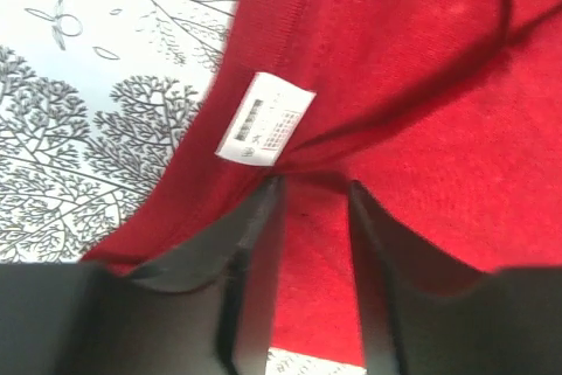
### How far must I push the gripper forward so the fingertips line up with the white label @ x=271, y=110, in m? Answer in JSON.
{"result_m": 0.007}

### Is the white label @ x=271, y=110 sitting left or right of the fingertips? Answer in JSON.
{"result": "left"}

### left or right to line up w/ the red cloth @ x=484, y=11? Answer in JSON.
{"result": "right"}

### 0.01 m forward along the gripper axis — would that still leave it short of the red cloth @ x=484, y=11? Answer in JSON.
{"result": true}

